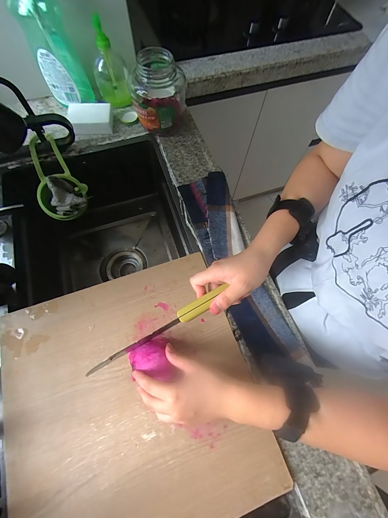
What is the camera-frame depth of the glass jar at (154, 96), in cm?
51.7
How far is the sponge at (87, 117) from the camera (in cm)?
55.3
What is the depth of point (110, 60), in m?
0.49
